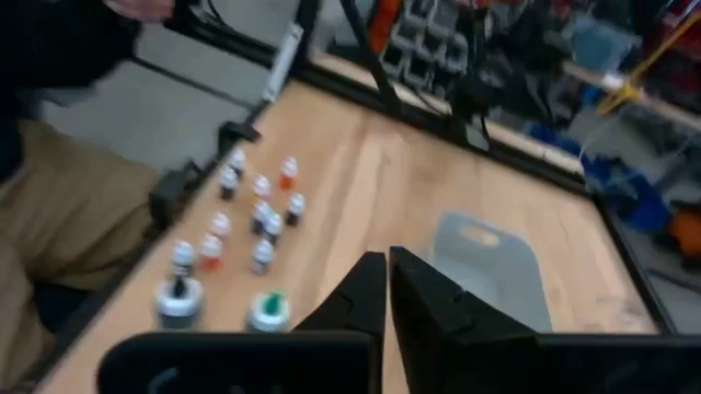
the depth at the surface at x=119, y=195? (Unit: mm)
654 millimetres.
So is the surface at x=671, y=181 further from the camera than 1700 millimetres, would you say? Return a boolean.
True
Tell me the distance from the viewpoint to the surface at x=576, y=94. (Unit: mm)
554 millimetres.
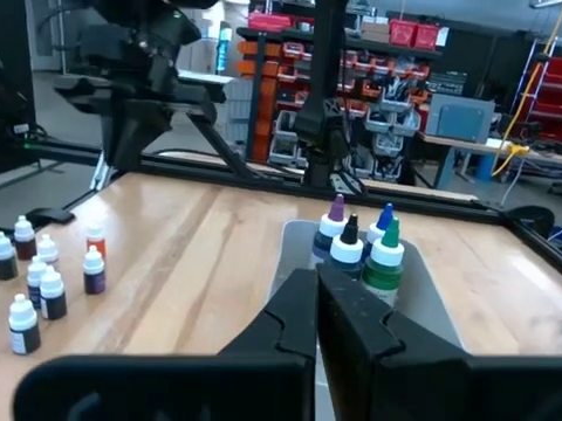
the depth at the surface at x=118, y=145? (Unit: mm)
414 millimetres.
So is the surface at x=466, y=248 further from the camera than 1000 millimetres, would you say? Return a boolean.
False
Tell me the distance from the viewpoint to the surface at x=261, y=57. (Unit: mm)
2394 millimetres.
